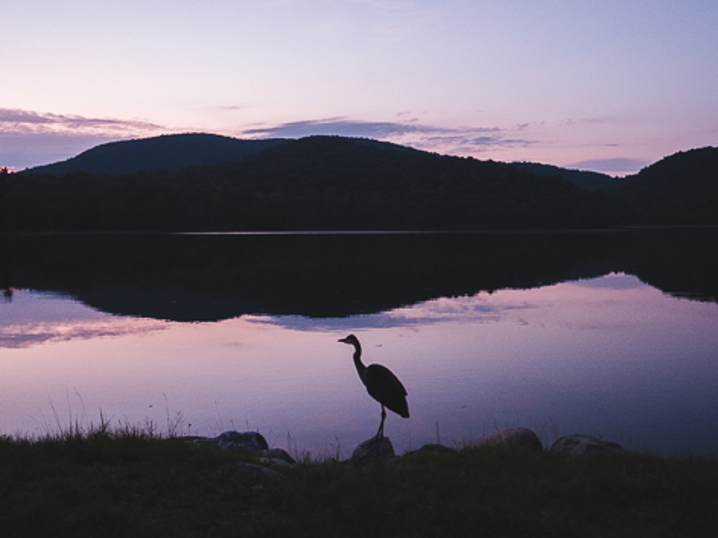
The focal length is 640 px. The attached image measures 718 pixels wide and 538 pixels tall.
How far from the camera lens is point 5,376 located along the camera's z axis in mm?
15978

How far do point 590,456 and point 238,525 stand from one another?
448 cm

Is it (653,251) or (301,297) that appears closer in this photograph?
(301,297)

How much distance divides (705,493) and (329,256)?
49.1 m

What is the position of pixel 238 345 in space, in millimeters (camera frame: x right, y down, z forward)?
(-3636, 2315, 19527)

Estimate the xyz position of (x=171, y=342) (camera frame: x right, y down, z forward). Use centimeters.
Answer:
(-579, 228, 2009)

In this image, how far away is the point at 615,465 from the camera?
7.14m

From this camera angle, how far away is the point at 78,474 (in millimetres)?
7003

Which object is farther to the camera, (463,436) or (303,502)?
(463,436)

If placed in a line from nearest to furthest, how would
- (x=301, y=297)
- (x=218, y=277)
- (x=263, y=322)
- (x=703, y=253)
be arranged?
(x=263, y=322), (x=301, y=297), (x=218, y=277), (x=703, y=253)

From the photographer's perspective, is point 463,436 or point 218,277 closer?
point 463,436

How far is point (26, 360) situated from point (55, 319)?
692 cm

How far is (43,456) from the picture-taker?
7.50 m

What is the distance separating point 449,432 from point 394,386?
2065mm

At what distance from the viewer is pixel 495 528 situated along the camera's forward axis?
6.09 meters

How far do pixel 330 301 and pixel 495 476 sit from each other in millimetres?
21677

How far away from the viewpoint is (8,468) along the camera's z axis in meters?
7.05

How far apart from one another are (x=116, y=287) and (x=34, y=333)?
1291 centimetres

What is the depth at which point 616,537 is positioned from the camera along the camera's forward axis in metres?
5.82

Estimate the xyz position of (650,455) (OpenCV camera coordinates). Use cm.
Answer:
(380, 243, 824)

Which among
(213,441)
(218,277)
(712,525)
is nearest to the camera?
(712,525)

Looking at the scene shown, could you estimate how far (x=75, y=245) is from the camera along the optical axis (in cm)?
7805

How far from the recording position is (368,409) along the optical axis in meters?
13.1
